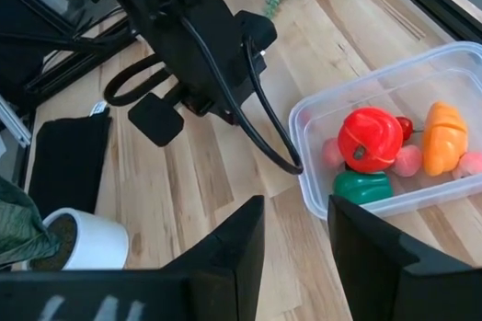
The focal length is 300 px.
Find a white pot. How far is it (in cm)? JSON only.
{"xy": [101, 246], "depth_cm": 36.8}
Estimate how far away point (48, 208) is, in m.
0.487
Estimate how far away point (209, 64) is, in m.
0.230
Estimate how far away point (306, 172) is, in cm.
26.0
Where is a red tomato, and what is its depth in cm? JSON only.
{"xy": [371, 131], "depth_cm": 26.2}
